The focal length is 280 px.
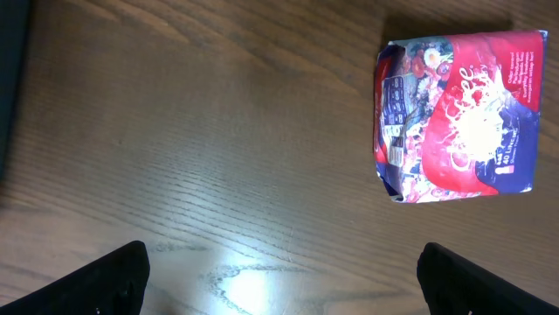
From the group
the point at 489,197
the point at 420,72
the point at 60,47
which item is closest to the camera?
the point at 420,72

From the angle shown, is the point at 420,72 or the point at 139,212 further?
the point at 139,212

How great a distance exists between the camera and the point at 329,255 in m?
0.291

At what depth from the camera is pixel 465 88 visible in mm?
209

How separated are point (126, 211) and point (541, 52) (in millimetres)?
370

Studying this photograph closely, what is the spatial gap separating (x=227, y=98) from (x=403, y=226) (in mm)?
217

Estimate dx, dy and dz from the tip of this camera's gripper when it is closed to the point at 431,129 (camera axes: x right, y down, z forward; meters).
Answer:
(0.115, -0.055, 0.119)

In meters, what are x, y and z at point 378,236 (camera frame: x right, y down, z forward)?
(0.099, 0.081, 0.292)

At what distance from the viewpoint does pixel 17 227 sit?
0.264 meters

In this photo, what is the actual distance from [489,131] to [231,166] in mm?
216

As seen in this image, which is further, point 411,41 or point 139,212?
point 139,212

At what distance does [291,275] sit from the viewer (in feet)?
0.958

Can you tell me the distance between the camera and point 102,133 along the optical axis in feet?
0.838

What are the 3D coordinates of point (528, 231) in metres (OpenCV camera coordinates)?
(0.266, 0.079, 0.303)

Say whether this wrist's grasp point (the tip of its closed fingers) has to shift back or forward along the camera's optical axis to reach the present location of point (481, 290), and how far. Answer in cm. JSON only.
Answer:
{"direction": "back", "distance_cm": 2.9}

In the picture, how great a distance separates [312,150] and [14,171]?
27.4 cm

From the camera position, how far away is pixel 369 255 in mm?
295

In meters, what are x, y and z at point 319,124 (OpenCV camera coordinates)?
(0.035, -0.032, 0.268)

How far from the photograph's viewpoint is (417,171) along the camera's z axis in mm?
222

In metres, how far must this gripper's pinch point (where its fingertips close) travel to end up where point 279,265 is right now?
0.208

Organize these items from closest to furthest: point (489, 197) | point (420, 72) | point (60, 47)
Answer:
1. point (420, 72)
2. point (60, 47)
3. point (489, 197)

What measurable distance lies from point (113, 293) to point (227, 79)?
20.6 centimetres

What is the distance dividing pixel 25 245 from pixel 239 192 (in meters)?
0.210

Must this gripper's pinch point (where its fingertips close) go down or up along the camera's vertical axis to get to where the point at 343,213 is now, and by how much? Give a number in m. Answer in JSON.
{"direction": "down", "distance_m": 0.022}

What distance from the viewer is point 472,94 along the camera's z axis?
8.26 inches

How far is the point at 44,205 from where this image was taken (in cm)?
26.3

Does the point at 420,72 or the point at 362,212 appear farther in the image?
the point at 362,212
